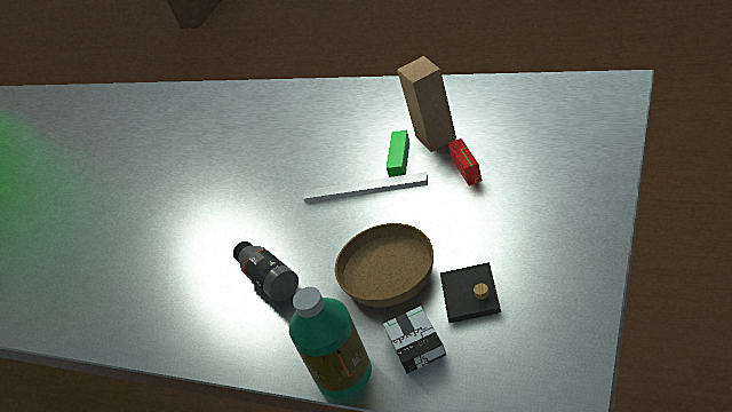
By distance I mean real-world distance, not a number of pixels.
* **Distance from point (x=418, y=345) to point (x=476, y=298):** 9.5 cm
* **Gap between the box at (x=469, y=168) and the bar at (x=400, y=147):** 6.6 cm
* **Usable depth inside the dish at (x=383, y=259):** 1.7 cm
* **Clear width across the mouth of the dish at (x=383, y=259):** 12.2 cm
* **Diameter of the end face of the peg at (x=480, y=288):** 1.7 cm
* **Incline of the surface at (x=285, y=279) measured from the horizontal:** 89°
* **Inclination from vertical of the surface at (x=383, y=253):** 90°
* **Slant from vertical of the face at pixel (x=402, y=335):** 90°
